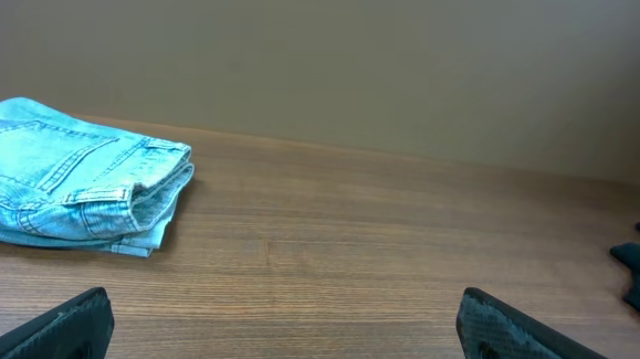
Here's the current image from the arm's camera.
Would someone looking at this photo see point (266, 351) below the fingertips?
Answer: yes
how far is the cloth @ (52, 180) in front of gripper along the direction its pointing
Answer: 236 millimetres
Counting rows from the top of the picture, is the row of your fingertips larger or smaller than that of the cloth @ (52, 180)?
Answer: larger
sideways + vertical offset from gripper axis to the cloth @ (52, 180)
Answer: left by 226 millimetres, down by 79 millimetres
